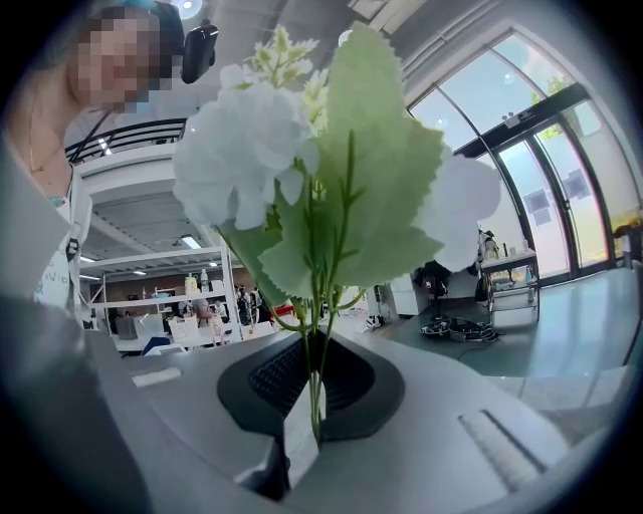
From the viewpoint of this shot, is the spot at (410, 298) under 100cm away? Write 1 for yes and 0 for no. 0
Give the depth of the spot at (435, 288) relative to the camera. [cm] about 187.2cm
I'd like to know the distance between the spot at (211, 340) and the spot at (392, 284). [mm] about 2984mm
